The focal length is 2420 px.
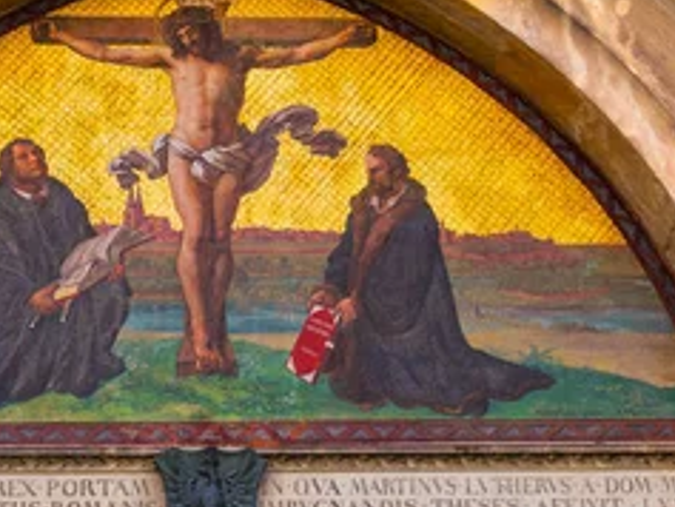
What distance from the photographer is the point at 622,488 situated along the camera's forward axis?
938 centimetres

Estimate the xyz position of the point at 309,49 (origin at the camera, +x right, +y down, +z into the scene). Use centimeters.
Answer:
(-12, -85, 1014)

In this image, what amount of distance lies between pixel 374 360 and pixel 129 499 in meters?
1.15

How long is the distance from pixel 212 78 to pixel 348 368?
54.9 inches

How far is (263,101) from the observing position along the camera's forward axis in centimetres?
1006

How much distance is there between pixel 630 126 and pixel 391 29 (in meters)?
1.22

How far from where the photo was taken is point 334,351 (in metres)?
9.63

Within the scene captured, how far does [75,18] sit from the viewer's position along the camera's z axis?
33.2 ft

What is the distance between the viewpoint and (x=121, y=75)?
10070mm

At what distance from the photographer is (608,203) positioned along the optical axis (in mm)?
9980

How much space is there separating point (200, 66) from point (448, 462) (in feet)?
6.62

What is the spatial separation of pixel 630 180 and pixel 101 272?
84.7 inches

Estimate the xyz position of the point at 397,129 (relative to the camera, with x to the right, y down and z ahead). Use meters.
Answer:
(0.25, -0.51, 10.06)

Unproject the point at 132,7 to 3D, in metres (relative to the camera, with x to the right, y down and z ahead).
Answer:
(-0.86, -1.03, 10.16)

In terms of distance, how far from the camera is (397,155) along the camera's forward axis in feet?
32.9

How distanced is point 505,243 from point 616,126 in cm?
71

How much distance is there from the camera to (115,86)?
10.0 m

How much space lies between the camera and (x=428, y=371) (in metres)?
9.62
